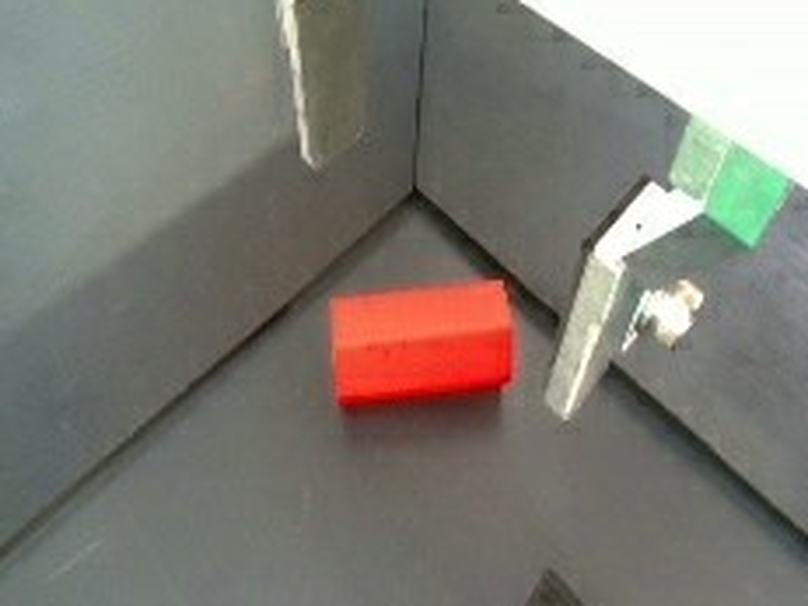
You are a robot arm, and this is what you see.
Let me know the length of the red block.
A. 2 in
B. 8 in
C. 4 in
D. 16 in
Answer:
C
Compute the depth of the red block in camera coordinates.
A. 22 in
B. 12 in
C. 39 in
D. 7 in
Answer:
B
